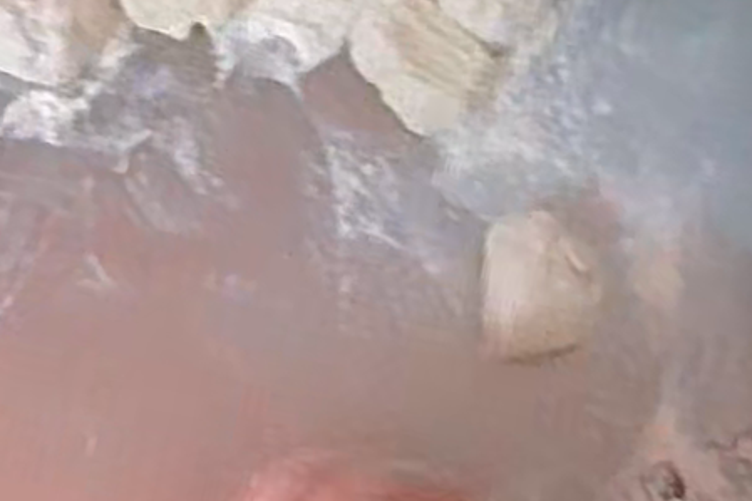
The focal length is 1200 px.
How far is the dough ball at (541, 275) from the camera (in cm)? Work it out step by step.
Opposite edges: (539, 209), (539, 358)
True size ~ 6.3 cm
Apparent size = 358 - 209 = 149 px
Distance = focal length * true size / apparent size = 1200 * 6.3 / 149 = 50.7 cm
